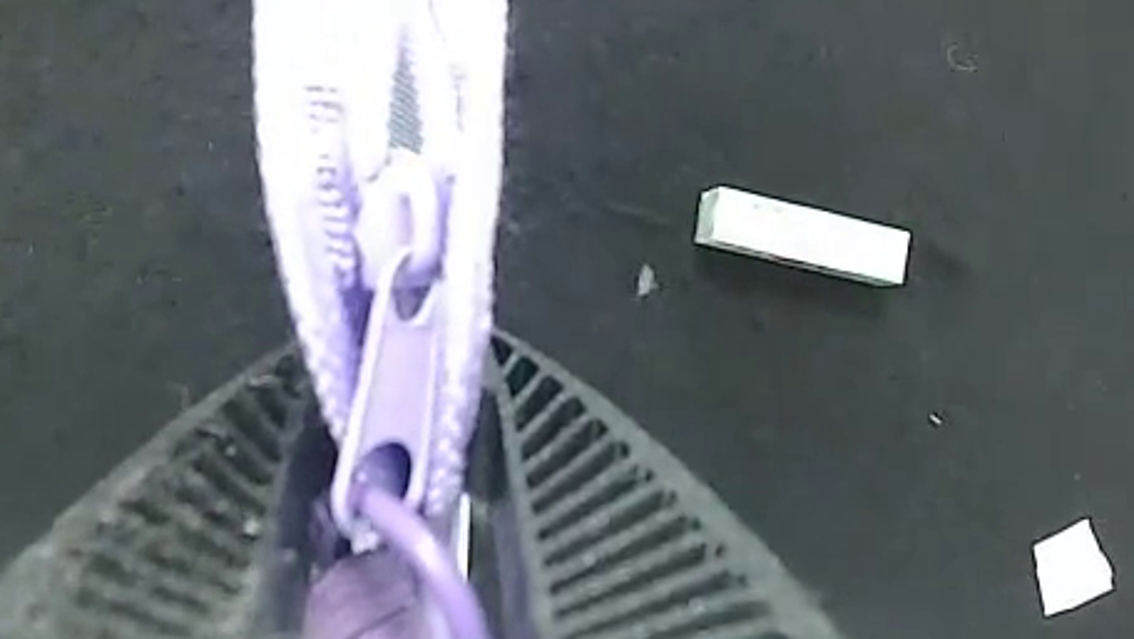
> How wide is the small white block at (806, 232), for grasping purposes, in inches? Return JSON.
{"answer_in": 0.8}
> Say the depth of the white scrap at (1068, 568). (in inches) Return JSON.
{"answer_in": 13.1}
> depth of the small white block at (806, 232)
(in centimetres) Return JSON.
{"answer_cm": 32.4}
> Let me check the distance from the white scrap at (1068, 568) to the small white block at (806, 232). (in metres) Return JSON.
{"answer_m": 0.127}
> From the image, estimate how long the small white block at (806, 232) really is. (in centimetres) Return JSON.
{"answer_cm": 6.3}
